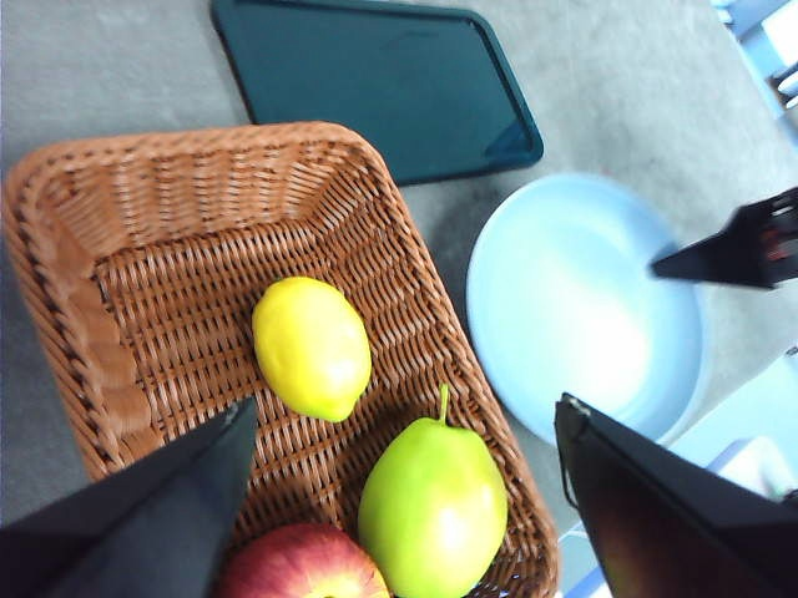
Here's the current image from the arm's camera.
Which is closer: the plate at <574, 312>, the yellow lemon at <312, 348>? Depth-wise, of the plate at <574, 312> and the yellow lemon at <312, 348>, the nearer is the yellow lemon.
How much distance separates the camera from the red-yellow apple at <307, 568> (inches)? The camera sees the red-yellow apple at <307, 568> at a depth of 9.0 inches.
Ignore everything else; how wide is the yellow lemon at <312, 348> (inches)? The real-world width of the yellow lemon at <312, 348> is close to 2.2 inches.
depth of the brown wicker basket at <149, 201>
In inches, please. The brown wicker basket at <149, 201> lies at roughly 11.4 inches from the camera.
